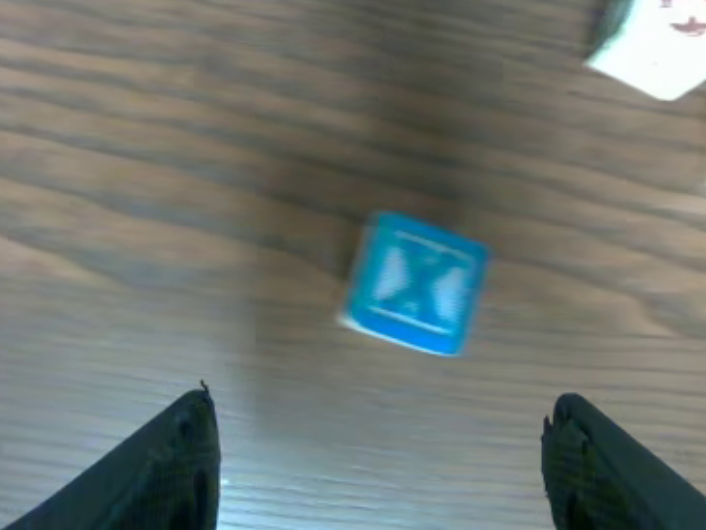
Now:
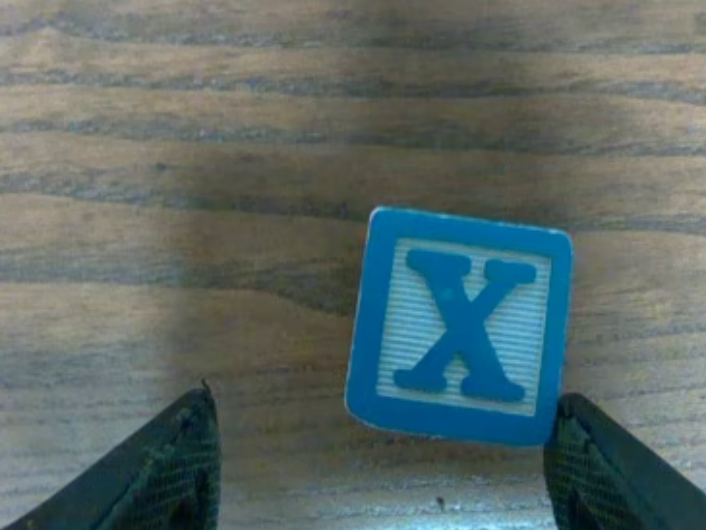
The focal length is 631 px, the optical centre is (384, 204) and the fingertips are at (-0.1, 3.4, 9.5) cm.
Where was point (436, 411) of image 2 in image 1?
[397, 323]
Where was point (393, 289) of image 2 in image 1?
[388, 254]
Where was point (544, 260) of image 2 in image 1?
[473, 259]
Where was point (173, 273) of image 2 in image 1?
[244, 233]
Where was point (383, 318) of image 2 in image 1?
[380, 268]
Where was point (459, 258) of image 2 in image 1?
[427, 247]
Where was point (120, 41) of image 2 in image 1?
[238, 84]
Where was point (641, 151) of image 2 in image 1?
[540, 220]
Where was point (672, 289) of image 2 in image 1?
[544, 305]
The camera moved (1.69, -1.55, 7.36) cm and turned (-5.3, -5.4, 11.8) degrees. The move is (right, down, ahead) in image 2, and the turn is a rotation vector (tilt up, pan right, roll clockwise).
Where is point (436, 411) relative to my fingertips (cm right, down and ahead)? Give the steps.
Same point in image 1: (397, 323)
Lens distortion: small
With the camera's turn undone = (397, 323) rotated by (5.3, 5.4, -11.8) degrees = (474, 253)
Shift in y = 253 - 411 = -158 px
Pixels from centre = 253 - 204 = 49 px
Depth = (focal length × move down - pixels from centre × move ahead) / shift = (631 × (-1.55) - 49 × 7.36) / (-158) = (-978.05 - 360.64) / (-158) = -1338.69 / (-158) = 8.5 cm
Right of the camera = (x - centre x) × depth / focal length = (436 - 384) × 8.5 / 631 = 0.7 cm
Down from the camera = (y - centre y) × depth / focal length = (411 - 204) × 8.5 / 631 = 2.8 cm
From the fingertips = (right, down, depth) - fingertips = (0.7, 2.8, 8.5) - (-0.1, 3.4, 9.5) = (0.8, -0.6, -1.0) cm
If I closed now, would that point be between the fingertips? yes
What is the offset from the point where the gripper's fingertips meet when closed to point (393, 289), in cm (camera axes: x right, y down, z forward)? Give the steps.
Same point in image 1: (388, 254)
Lens distortion: small
With the camera's turn undone = (388, 254) rotated by (5.3, 5.4, -11.8) degrees = (451, 188)
Shift in y = 188 - 289 = -101 px
Pixels from centre = 188 - 204 = -16 px
Depth = (focal length × move down - pixels from centre × move ahead) / shift = (631 × (-1.55) - (-16) × 7.36) / (-101) = (-978.05 - (-117.76)) / (-101) = -860.29 / (-101) = 8.5 cm
Right of the camera = (x - centre x) × depth / focal length = (393 - 384) × 8.5 / 631 = 0.1 cm
Down from the camera = (y - centre y) × depth / focal length = (289 - 204) × 8.5 / 631 = 1.1 cm
From the fingertips = (right, down, depth) - fingertips = (0.1, 1.1, 8.5) - (-0.1, 3.4, 9.5) = (0.2, -2.3, -1.0) cm
If I closed now, would that point be between the fingertips? no
